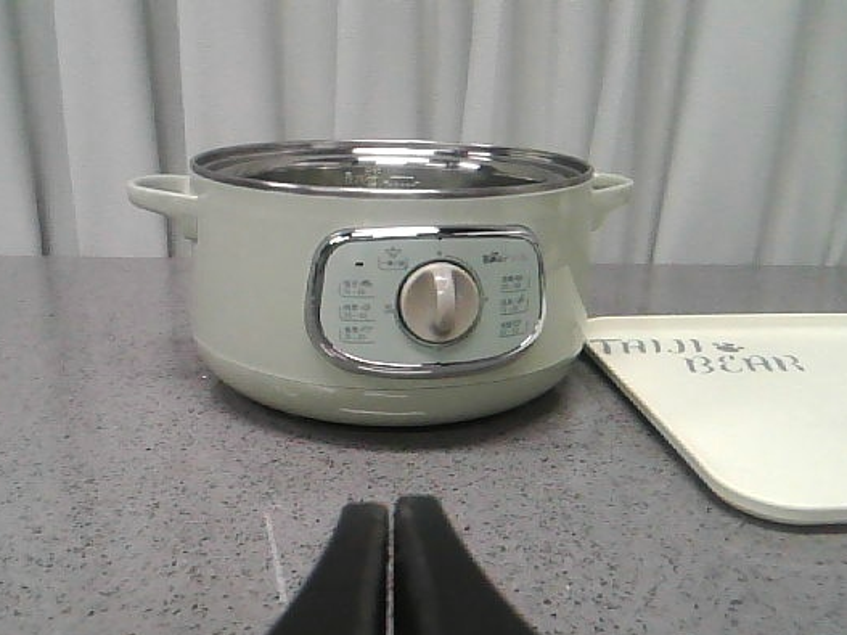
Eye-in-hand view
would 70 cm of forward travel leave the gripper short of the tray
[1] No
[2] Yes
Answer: 1
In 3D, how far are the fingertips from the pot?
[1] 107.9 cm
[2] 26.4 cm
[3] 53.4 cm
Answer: 2
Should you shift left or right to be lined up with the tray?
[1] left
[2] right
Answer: 2
